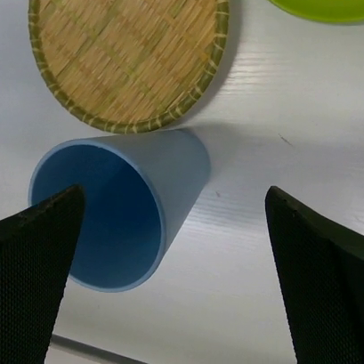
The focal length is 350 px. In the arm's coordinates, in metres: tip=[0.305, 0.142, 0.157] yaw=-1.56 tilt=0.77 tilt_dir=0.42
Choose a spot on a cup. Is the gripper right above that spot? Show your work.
Cup: pixel (122, 205)
Spot straight below the gripper: (245, 142)
Gap right in the picture ≈ -0.079 m
Gap up in the picture ≈ -0.043 m
Picture right, in the arm's axes = (cos(yaw), sin(yaw)) = (cos(-1.56), sin(-1.56)) = (0.011, -1.000)
Picture up, in the arm's axes = (-sin(yaw), cos(yaw)) = (1.000, 0.011)
Move = gap right × picture right + gap up × picture up = -0.079 × (0.011, -1.000) + (-0.043) × (1.000, 0.011) = (-0.044, 0.079) m
New position = tip + move = (0.305, 0.142) + (-0.044, 0.079) = (0.261, 0.221) m
Distance to move = √((-0.044)² + 0.079²) = 0.090 m
Lined up (within 0.02 m)? 0.090 ≥ 0.02, so no
